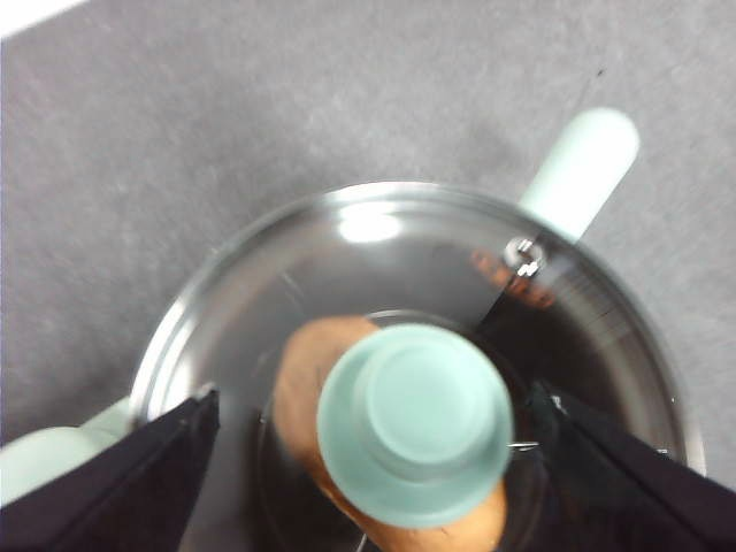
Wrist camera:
In this image, the depth of the knob near column 414, row 421 is roughly 0.112 metres.
The true width of the knob near column 414, row 421 is 0.047 metres.
